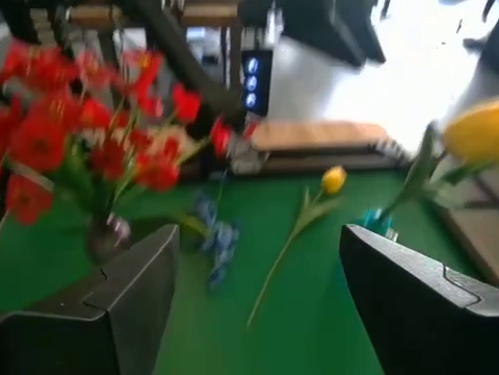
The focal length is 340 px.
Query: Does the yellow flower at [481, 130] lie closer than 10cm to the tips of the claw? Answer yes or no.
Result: No.
